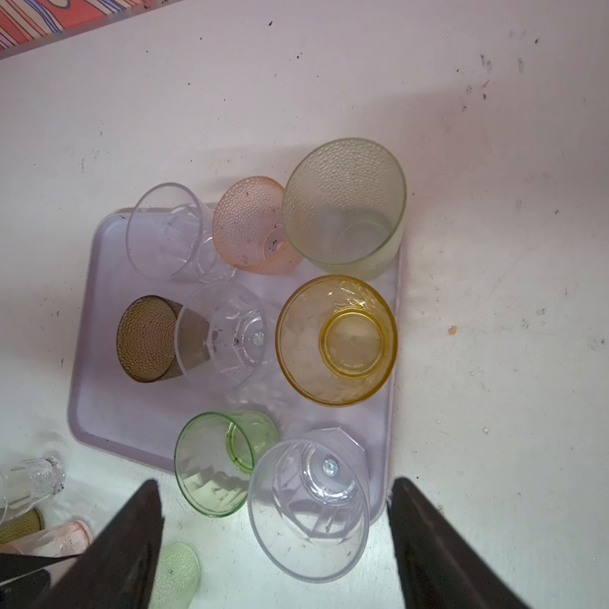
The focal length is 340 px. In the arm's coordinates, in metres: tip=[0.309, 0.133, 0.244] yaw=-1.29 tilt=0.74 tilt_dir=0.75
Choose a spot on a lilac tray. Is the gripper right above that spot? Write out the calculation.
Lilac tray: pixel (129, 417)
Going straight down, the gripper lands at: (365, 407)
Error right in the picture ≈ -0.271 m
Error up in the picture ≈ -0.019 m
Picture right, in the arm's axes = (cos(yaw), sin(yaw)) = (cos(-1.29), sin(-1.29)) = (0.277, -0.961)
Picture up, in the arm's axes = (-sin(yaw), cos(yaw)) = (0.961, 0.277)
Move = error right × picture right + error up × picture up = -0.271 × (0.277, -0.961) + (-0.019) × (0.961, 0.277) = (-0.093, 0.255) m
New position = tip + move = (0.309, 0.133) + (-0.093, 0.255) = (0.216, 0.388) m
Distance to move = √((-0.093)² + 0.255²) = 0.271 m
Lined up (within 0.02 m)? 0.271 ≥ 0.02, so no
